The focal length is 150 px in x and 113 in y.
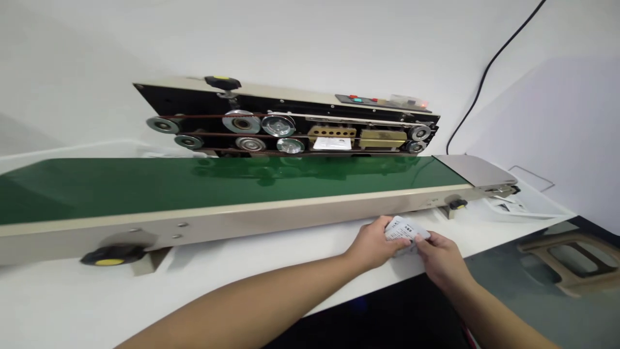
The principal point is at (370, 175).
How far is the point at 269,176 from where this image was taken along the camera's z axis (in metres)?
0.353

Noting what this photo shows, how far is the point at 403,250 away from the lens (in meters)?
0.295

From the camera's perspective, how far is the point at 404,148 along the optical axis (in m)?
0.417

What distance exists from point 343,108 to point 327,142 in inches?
4.42

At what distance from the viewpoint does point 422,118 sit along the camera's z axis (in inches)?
15.15

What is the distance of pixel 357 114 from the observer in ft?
1.094

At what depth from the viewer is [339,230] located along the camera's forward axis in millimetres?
320

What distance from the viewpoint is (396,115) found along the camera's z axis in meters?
0.358

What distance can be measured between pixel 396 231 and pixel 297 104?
0.389m

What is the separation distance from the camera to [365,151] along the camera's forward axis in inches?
14.80

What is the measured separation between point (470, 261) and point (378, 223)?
123.3 cm

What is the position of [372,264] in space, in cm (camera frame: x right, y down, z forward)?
(0.3, 18.1, 23.5)

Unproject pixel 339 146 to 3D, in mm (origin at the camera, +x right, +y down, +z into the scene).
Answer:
(-54, -67, 277)

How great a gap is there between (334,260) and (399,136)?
1.092ft

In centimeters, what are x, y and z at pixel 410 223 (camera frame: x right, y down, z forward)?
(7.6, 12.2, 29.4)

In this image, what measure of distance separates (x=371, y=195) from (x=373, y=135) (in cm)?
17.3

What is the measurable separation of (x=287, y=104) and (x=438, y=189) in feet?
1.217

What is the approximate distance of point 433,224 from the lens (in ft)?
1.299
